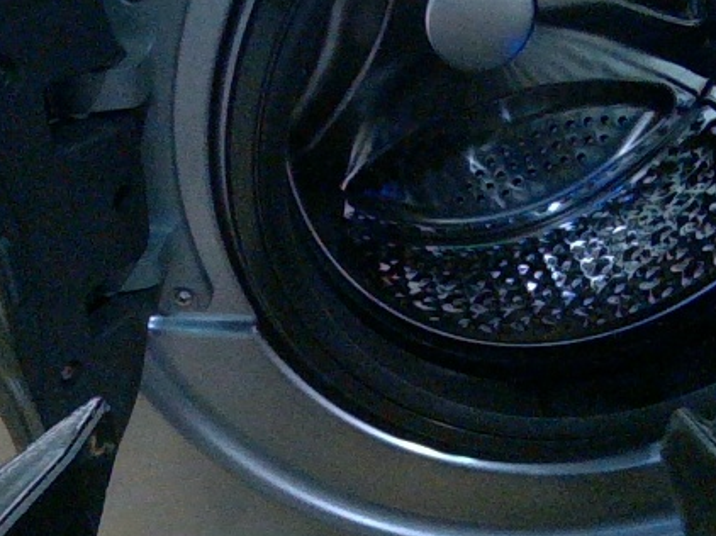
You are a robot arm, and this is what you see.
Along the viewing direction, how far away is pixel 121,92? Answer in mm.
Around 267mm
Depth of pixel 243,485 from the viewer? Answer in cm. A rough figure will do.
Around 42cm
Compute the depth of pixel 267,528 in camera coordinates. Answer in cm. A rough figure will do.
Around 44cm
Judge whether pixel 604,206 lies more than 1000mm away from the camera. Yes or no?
No
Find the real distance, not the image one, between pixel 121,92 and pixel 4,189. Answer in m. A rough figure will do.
Around 0.07m
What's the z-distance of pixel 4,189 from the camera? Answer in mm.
Around 215mm
